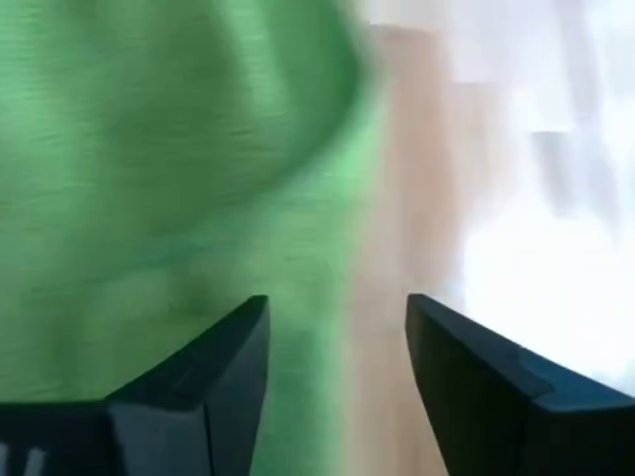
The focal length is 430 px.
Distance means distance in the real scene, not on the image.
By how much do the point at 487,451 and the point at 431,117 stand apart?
0.485 ft

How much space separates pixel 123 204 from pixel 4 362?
0.051 meters

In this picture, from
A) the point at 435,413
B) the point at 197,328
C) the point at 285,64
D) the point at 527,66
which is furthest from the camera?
the point at 527,66

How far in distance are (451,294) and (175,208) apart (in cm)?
11.6

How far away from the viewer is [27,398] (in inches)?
4.16

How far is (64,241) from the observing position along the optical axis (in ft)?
0.374

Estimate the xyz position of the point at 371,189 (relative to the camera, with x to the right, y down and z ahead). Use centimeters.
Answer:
(2.0, -1.9, 16.7)

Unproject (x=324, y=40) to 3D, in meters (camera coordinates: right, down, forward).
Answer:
(0.003, -0.076, 0.165)

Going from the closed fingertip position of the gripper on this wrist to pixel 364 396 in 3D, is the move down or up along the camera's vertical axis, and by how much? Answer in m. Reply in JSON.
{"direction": "down", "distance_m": 0.038}

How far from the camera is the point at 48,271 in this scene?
0.111m

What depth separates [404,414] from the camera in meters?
0.161

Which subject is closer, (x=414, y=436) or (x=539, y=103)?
(x=414, y=436)

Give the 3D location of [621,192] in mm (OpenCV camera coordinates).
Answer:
(177, -27, 255)

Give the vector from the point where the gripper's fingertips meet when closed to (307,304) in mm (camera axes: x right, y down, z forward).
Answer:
(-10, 4, 38)

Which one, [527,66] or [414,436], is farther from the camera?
[527,66]

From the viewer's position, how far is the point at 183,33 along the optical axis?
13.7cm

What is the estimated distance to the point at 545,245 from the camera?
215 mm

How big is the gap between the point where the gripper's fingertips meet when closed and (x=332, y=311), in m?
0.044

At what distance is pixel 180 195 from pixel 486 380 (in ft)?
0.325

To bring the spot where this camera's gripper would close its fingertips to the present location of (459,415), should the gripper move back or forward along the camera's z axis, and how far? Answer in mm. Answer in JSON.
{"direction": "back", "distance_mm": 30}

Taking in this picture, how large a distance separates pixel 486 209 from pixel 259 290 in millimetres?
115

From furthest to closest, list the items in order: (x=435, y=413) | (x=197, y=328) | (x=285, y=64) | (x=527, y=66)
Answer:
(x=527, y=66) > (x=285, y=64) > (x=197, y=328) > (x=435, y=413)

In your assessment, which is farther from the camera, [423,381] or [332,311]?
[332,311]

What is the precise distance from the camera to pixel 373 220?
0.543ft

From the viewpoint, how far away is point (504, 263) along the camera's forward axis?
19.9 centimetres

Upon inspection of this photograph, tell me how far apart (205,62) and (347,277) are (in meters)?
0.088

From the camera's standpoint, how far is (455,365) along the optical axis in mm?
80
